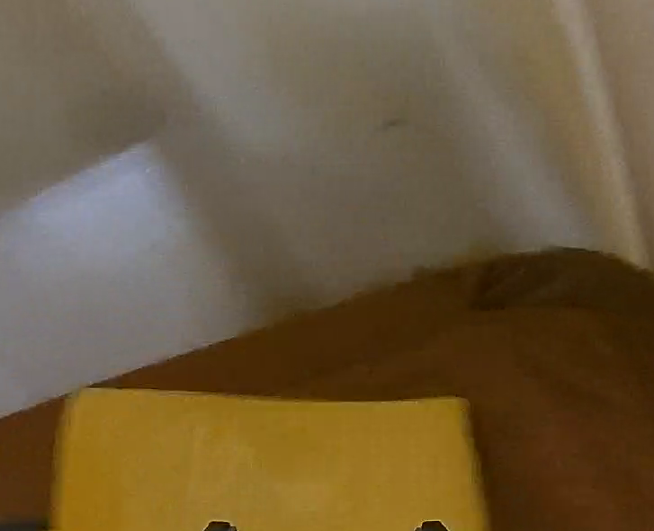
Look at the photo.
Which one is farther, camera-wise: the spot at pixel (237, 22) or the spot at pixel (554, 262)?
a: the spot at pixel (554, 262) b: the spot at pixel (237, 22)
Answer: a
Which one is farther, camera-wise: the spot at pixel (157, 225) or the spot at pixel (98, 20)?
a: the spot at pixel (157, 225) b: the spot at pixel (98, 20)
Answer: a
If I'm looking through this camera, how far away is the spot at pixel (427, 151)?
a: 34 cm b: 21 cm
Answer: a
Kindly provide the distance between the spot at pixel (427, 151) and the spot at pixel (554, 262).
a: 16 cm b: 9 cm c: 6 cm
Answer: b
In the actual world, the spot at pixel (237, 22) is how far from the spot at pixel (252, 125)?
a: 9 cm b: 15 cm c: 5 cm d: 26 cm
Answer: c
